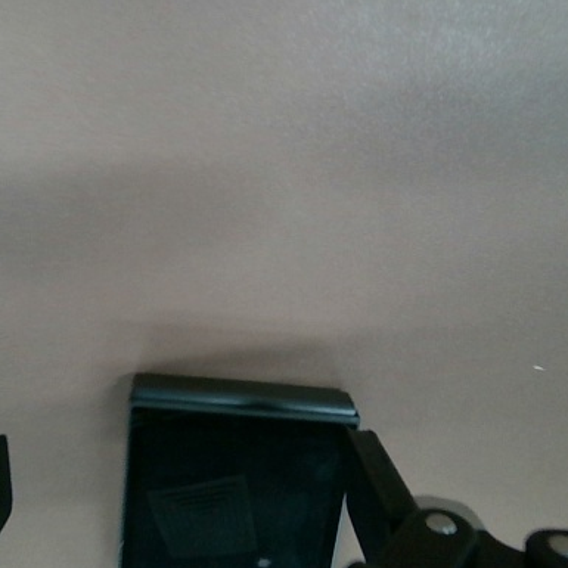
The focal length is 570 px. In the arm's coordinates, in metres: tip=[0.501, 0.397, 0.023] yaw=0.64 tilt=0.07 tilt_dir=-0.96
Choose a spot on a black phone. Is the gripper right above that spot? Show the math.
Black phone: pixel (236, 483)
Where the gripper would land: (178, 443)
Gap right in the image ≈ 0.016 m
Gap up in the image ≈ -0.012 m
Image right, in the arm's axes = (cos(yaw), sin(yaw)) = (cos(0.64), sin(0.64)) = (0.802, 0.597)
Image up, in the arm's axes = (-sin(yaw), cos(yaw)) = (-0.597, 0.802)
Move = gap right × image right + gap up × image up = 0.016 × (0.802, 0.597) + (-0.012) × (-0.597, 0.802) = (0.020, 0.000) m
New position = tip + move = (0.501, 0.397) + (0.020, 0.000) = (0.521, 0.397) m
Length of the move = √(0.020² + 0.000²) = 0.02000 m
Lined up (within 0.02 m)? 0.02000 ≥ 0.02, so no
